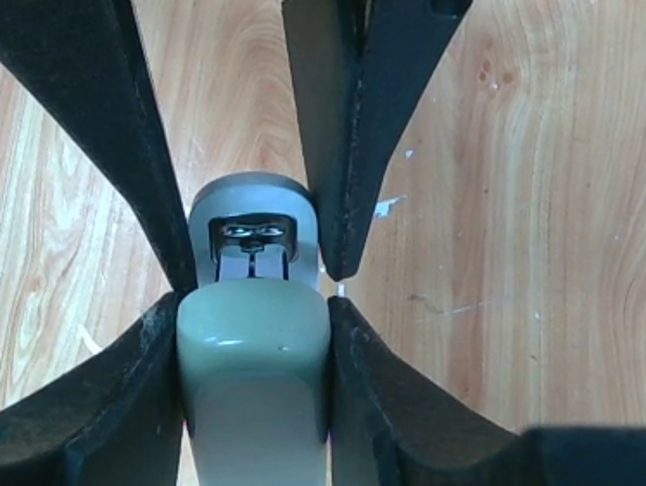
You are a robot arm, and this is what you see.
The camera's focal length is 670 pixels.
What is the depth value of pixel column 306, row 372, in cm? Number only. 11.6
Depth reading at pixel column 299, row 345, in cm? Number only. 11.5
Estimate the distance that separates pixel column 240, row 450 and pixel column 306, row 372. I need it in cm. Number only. 2.6
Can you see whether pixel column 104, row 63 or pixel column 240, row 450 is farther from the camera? pixel column 240, row 450
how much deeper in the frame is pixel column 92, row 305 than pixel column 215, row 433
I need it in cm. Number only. 16.8
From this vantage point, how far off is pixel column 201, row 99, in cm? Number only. 31.2
